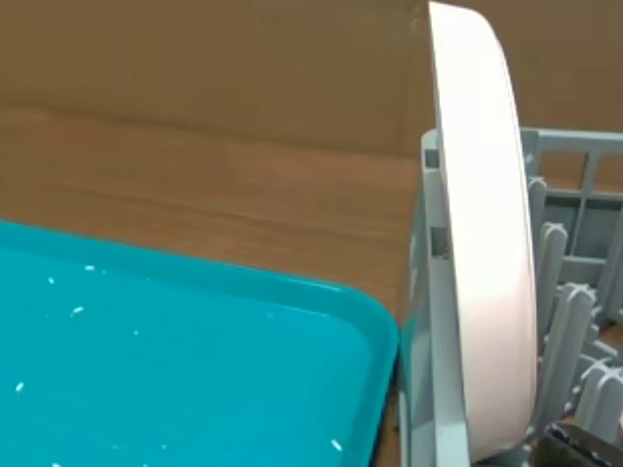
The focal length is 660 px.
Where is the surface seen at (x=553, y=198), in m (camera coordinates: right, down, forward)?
(0.148, -0.022, 0.429)

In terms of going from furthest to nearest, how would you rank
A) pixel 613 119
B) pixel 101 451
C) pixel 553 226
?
pixel 613 119 > pixel 553 226 > pixel 101 451

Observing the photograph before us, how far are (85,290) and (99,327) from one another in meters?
0.04

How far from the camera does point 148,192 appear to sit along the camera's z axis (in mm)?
558

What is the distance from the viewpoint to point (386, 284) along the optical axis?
1.469ft

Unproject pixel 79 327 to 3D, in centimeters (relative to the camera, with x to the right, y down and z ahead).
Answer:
(-14.3, 5.8, 38.9)

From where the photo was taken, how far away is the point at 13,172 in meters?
0.59

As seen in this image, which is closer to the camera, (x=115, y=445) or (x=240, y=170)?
(x=115, y=445)

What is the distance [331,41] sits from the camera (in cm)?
60.2

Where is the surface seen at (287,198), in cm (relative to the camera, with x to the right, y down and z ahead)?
(-2.2, -3.0, 55.2)

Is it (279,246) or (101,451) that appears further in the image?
(279,246)

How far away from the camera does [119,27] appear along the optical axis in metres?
0.66

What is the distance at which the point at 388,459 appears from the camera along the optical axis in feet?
1.05

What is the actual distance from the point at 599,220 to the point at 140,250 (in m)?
0.30

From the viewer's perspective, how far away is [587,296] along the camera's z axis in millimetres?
285

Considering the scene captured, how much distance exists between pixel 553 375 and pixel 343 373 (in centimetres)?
10.8

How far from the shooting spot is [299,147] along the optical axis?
2.126 feet

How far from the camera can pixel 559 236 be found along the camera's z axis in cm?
35.3

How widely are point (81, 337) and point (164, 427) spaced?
0.305 feet

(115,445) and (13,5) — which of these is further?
(13,5)

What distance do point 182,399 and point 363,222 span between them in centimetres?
23.0

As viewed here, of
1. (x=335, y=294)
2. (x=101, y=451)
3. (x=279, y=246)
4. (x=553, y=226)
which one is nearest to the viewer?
(x=101, y=451)

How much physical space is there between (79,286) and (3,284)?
0.179 feet
